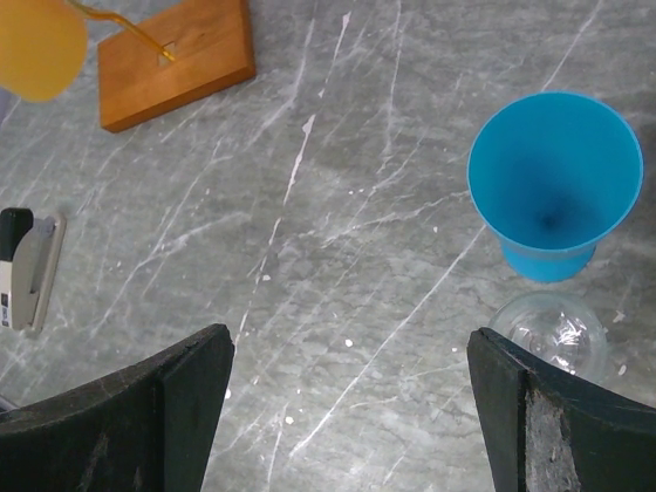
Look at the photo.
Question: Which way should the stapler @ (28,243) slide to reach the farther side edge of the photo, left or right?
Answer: right

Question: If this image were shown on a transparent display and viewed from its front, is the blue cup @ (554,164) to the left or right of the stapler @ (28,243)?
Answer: right

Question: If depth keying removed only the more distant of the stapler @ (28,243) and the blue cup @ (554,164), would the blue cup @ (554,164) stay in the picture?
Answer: yes

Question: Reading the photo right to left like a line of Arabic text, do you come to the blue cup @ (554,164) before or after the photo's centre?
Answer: before

